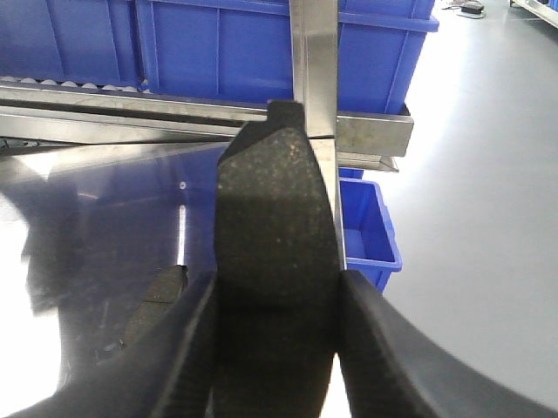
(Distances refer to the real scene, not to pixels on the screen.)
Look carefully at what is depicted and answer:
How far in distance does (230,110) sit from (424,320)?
1030 mm

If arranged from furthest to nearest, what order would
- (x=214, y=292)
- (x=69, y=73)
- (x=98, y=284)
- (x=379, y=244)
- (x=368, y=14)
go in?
(x=379, y=244), (x=69, y=73), (x=368, y=14), (x=98, y=284), (x=214, y=292)

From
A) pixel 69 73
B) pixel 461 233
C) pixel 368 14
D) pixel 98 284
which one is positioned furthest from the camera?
pixel 461 233

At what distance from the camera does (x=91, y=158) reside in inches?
25.77

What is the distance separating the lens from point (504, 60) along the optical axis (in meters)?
3.103

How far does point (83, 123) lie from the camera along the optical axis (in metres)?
0.677

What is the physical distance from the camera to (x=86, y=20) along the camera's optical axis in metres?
0.710

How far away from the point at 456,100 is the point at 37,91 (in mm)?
2518

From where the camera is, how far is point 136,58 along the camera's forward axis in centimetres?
75.6

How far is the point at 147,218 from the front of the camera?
20.62 inches

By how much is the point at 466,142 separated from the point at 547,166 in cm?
38.3

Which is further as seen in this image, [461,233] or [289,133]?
[461,233]

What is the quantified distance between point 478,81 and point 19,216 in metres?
2.960

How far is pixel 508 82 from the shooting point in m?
2.822

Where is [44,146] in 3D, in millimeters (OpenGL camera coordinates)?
(-373, 78, -689)

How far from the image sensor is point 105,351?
372mm

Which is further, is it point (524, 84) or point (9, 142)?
point (524, 84)

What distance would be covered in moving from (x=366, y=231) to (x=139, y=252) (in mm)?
1127

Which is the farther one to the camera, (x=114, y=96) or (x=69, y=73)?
(x=69, y=73)

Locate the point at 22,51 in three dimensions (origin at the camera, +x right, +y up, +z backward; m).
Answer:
(-0.443, 0.249, -0.748)

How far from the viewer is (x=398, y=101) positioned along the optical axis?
72.9 cm

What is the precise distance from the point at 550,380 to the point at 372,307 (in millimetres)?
1442

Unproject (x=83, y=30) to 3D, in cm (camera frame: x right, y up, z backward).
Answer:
(-32.5, 27.5, -72.2)
